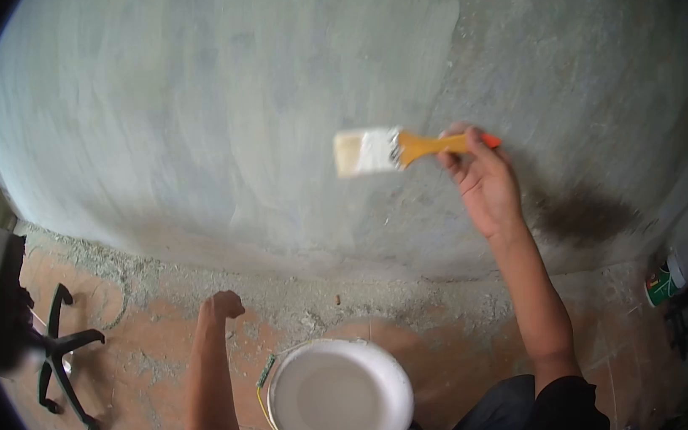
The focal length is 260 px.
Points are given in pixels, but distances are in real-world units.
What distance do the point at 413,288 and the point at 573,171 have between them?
0.626 meters

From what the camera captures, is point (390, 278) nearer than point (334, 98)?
No

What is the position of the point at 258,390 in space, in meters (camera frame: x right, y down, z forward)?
(-0.168, 0.334, 0.392)

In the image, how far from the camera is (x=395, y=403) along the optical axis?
453mm

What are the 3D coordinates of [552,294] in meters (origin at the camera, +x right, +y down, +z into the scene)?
(0.267, 0.105, 0.243)

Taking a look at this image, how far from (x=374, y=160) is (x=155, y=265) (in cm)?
87.6

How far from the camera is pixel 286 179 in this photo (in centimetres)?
50.8

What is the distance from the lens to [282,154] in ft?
1.525

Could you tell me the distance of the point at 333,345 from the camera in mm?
497

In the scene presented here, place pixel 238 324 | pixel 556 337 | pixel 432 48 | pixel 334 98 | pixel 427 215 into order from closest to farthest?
pixel 556 337 < pixel 432 48 < pixel 334 98 < pixel 427 215 < pixel 238 324

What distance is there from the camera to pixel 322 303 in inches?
29.95

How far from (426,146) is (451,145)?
0.029 meters

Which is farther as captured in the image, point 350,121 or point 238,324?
point 238,324

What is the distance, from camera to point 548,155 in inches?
17.85

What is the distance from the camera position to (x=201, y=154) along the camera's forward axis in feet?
1.484

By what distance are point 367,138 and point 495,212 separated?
0.166m

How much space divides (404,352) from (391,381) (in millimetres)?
221

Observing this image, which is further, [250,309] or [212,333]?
[250,309]

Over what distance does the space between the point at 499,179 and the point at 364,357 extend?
0.461 m

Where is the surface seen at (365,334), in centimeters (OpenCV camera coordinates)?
(6.0, 35.3, 70.7)

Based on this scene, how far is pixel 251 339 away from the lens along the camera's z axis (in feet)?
2.113

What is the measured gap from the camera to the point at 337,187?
52.5cm

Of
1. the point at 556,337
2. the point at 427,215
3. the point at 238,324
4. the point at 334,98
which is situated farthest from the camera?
the point at 238,324
